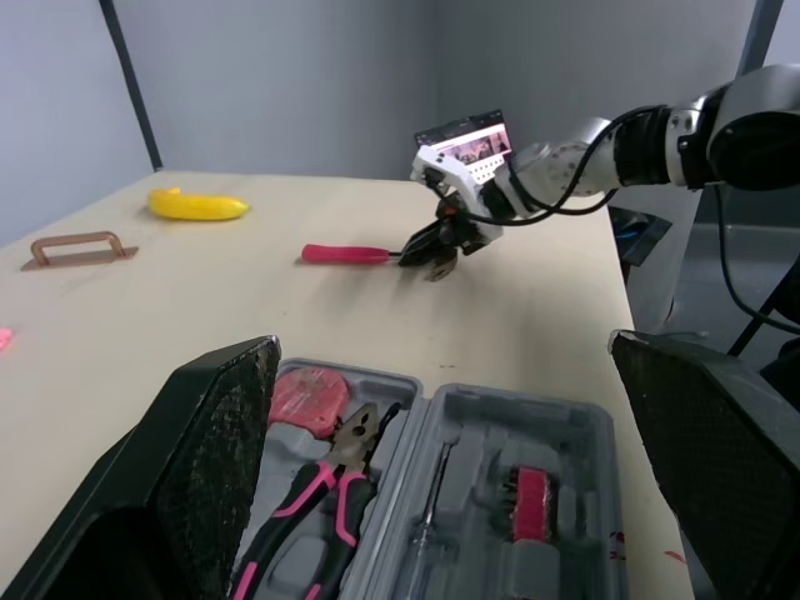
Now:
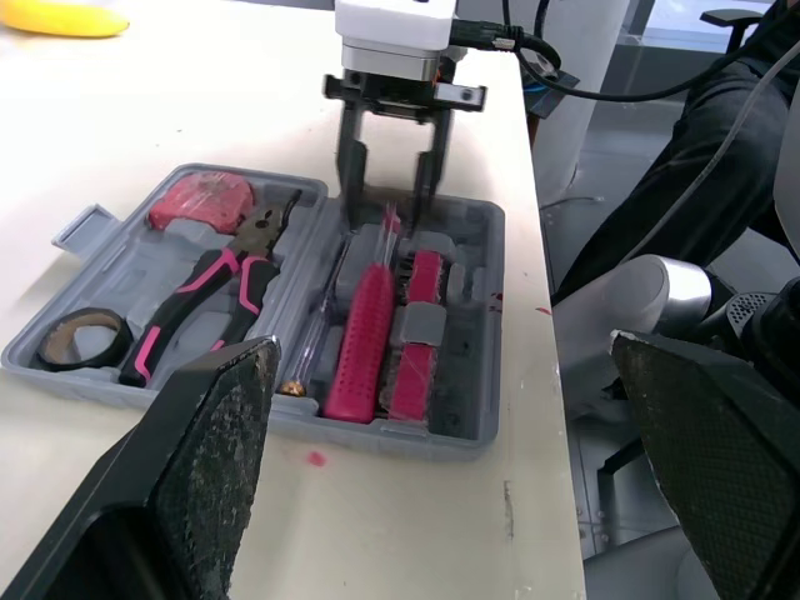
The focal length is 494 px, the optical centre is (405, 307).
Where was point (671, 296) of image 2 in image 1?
out of view
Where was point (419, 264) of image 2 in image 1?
[524, 486]
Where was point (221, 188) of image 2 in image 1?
[320, 387]
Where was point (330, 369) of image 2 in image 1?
out of view
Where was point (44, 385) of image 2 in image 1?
out of view
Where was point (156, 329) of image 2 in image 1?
[253, 565]
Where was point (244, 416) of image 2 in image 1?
on the gripper
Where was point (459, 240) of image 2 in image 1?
[563, 448]
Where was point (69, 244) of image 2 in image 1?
hidden
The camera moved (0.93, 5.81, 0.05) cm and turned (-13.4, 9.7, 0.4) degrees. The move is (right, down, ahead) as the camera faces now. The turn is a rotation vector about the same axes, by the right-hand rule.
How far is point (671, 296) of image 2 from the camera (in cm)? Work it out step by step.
In image 1: out of view, so can't triangulate
Depth ~ 41.1 cm
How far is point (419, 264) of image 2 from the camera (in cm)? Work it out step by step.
In image 1: (524, 486)
Lens distortion: small
Without the rotation = (524, 486) rotated by (13.4, -9.7, -0.4) degrees = (435, 360)
Disparity in y = 360 - 264 = 96 px
Pixels from centre = 360 - 307 = 53 px
Depth = (focal length * move down - pixels from centre * move ahead) / disparity = (494 * 5.81 - 53 * 0.05) / 96 = (2870.14 - 2.65) / 96 = 2867.49 / 96 = 29.9 cm
